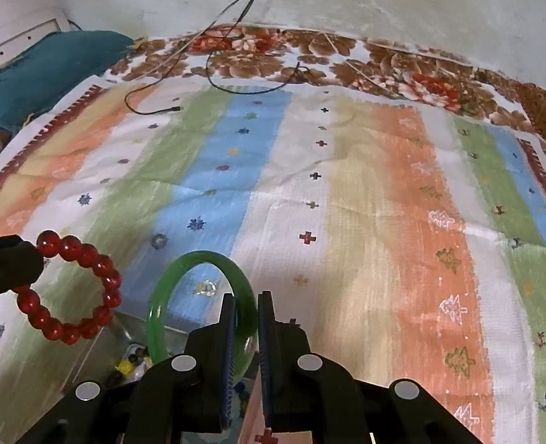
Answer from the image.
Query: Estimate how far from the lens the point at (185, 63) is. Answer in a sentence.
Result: In this image, the depth of the point at (185, 63) is roughly 799 mm.
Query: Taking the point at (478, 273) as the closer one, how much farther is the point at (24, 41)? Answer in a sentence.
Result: In this image, the point at (24, 41) is behind the point at (478, 273) by roughly 390 mm.
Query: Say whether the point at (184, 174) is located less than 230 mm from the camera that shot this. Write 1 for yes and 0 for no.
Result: 0
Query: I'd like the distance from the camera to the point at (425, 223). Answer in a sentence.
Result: The camera is separated from the point at (425, 223) by 391 mm.
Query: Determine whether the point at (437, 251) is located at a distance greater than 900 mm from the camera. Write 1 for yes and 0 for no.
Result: 0
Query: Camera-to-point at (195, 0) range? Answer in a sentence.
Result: The distance from the camera to the point at (195, 0) is 827 mm.
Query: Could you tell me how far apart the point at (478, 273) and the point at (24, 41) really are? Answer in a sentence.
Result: The point at (24, 41) lies at a distance from the point at (478, 273) of about 1459 mm.
